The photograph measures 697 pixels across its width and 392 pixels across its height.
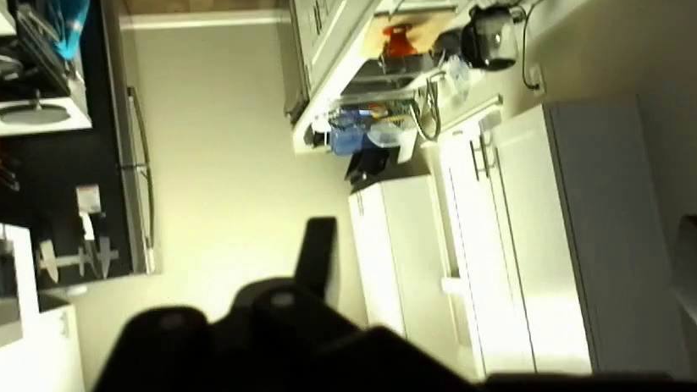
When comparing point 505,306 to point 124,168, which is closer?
point 505,306

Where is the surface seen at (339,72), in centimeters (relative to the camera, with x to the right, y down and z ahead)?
(-4.4, -62.4, 312.8)

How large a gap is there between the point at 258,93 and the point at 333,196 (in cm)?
97.0

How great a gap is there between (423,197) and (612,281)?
7.901ft

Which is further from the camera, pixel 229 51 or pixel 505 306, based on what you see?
pixel 229 51

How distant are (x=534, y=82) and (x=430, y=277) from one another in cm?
199.1

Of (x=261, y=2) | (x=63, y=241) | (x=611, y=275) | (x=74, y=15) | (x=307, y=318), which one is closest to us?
(x=307, y=318)

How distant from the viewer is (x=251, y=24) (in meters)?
4.842

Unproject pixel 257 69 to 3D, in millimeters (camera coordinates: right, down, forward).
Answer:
(-689, -971, 4818)

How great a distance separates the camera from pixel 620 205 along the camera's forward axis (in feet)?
6.878

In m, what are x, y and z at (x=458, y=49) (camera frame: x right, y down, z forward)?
(0.524, -0.697, 2.907)

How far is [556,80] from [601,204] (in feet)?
2.354

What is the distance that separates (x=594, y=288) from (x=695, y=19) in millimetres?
912

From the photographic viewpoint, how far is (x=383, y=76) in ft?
11.772

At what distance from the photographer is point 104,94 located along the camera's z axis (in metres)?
3.710

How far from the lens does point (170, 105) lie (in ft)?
15.188

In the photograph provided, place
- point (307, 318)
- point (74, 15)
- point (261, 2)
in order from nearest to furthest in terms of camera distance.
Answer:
point (307, 318) → point (74, 15) → point (261, 2)

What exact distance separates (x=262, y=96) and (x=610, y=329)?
337.6 centimetres

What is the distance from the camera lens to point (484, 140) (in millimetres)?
2702

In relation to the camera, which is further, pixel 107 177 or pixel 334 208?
pixel 334 208

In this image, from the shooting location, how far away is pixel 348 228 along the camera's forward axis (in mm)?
4917

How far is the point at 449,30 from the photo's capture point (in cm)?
280.1

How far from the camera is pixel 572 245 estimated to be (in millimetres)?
2067
